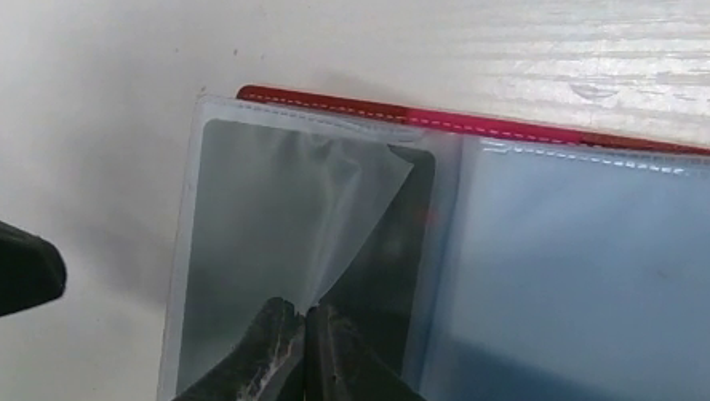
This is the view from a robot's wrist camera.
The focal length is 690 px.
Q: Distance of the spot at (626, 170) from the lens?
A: Around 0.133 metres.
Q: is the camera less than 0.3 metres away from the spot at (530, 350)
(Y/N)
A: Y
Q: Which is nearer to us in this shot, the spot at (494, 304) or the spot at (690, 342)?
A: The spot at (690, 342) is closer.
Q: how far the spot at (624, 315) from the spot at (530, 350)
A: Around 0.020 metres.
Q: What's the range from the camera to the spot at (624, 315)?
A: The depth is 0.129 metres.
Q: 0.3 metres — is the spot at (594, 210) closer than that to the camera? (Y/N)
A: Y
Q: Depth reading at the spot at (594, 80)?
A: Somewhere near 0.143 metres.
